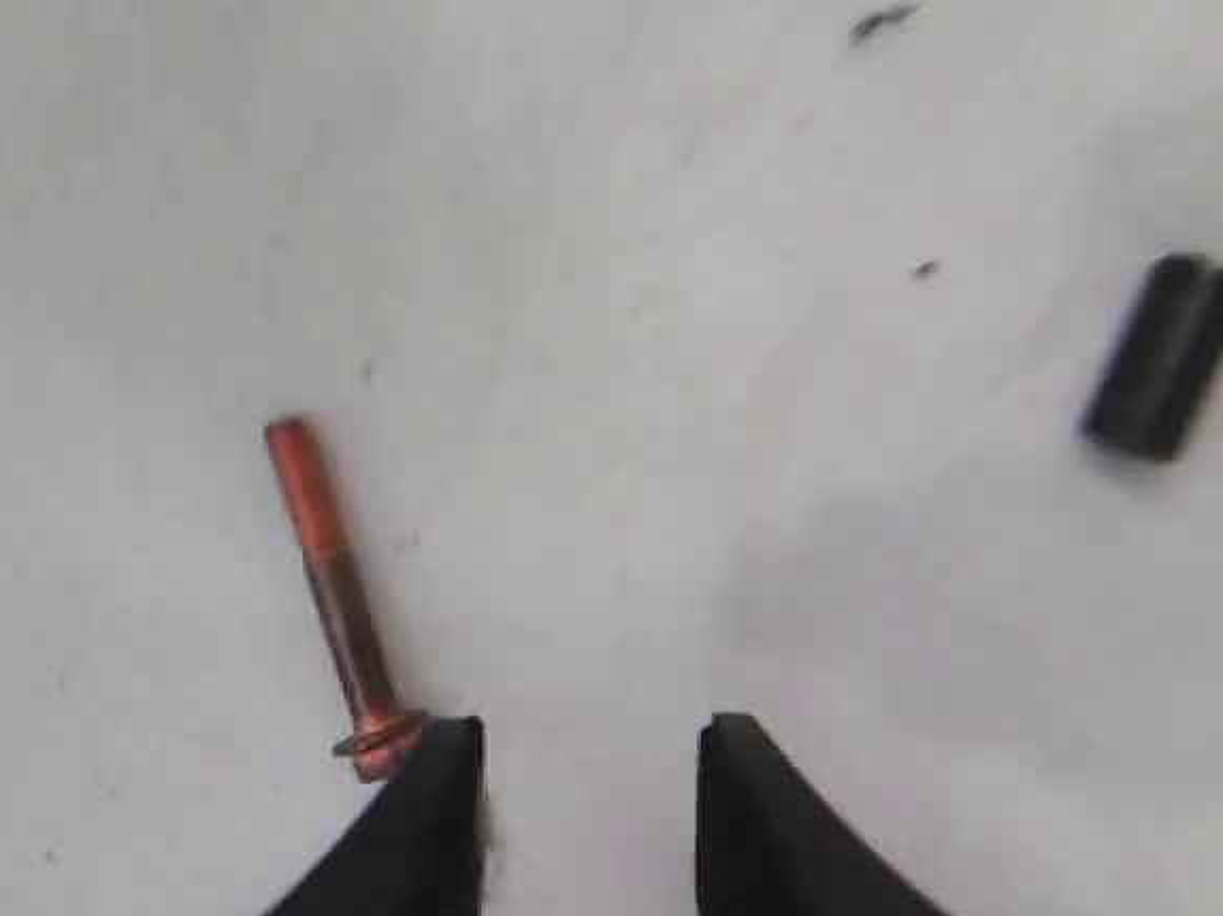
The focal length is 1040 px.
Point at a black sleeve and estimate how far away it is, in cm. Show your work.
Position in the image: (1164, 350)
Opposite edges: (1121, 456), (1211, 260)
Span in the image = √((1211 - 1121)² + (456 - 260)²) = 216 px
Physical span ≈ 3.6 cm
Distance from the camera = focal length · physical span / span in the image = 1040 · 3.6 / 216 = 17.3 cm
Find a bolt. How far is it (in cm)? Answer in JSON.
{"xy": [339, 599], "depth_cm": 20.9}
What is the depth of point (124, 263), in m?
0.207
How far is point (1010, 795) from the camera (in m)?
0.209
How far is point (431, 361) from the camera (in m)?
0.205
